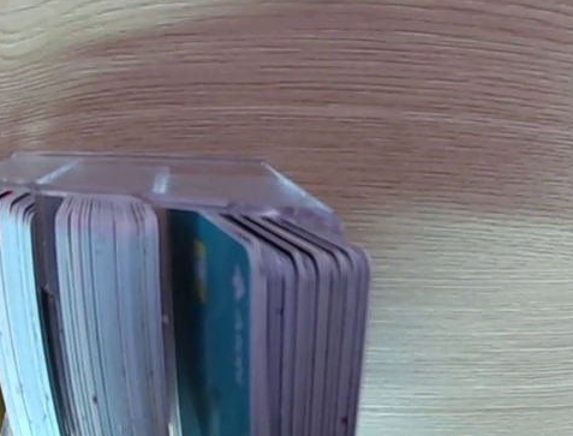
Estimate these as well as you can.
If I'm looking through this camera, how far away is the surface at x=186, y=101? Roughly 5.7 in from the viewpoint.
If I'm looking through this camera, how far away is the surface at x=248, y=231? Roughly 3.2 in from the viewpoint.
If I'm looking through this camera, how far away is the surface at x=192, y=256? Roughly 3.5 in from the viewpoint.
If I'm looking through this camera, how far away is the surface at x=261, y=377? Roughly 2.8 in from the viewpoint.
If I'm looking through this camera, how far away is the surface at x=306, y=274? Roughly 2.8 in from the viewpoint.
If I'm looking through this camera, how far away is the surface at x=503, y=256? Roughly 5.5 in from the viewpoint.
